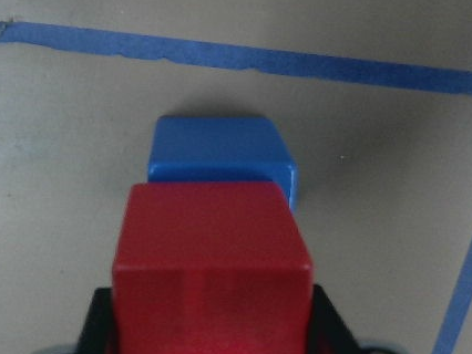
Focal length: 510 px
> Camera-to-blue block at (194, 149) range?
The camera is 0.180 m from the blue block at (194, 149).
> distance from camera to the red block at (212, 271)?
It's about 0.126 m away.
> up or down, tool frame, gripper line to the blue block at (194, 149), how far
Around 0.049 m up, I think.
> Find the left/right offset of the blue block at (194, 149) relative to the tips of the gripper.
0.003 m left, approximately.
